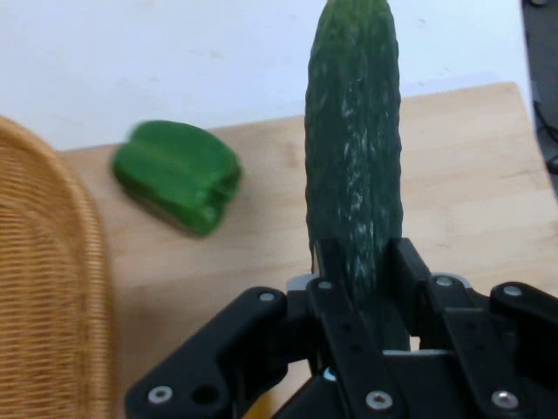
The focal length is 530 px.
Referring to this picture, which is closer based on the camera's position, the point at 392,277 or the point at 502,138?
the point at 392,277

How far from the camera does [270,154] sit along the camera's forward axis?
0.417 meters

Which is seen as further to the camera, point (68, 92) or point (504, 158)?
point (68, 92)

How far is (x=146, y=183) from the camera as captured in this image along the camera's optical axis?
13.69 inches

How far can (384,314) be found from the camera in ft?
0.608

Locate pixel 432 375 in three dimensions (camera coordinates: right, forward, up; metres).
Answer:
(0.032, 0.110, -0.035)

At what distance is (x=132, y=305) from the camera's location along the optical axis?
38.6 centimetres

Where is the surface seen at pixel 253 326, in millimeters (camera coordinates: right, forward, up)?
(-7, 131, -29)

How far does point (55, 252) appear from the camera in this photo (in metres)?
0.392

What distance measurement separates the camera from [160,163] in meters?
0.349

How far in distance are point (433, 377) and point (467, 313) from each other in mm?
21

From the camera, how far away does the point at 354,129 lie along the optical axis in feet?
0.618

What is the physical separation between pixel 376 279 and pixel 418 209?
0.226 m

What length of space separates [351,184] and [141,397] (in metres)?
0.109

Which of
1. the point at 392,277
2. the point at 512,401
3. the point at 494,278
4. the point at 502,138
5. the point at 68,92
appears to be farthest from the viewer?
the point at 68,92

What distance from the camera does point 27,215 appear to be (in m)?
0.402

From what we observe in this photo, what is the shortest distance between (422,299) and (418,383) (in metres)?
0.047

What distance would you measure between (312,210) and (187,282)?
215 millimetres

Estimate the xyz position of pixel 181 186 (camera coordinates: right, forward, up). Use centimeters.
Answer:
(-6.4, 34.4, 1.5)

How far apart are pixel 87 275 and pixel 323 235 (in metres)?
0.181

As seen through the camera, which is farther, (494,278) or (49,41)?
(49,41)

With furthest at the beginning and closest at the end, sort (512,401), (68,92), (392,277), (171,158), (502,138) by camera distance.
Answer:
1. (68,92)
2. (502,138)
3. (171,158)
4. (392,277)
5. (512,401)

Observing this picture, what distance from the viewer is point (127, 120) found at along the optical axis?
0.445 metres
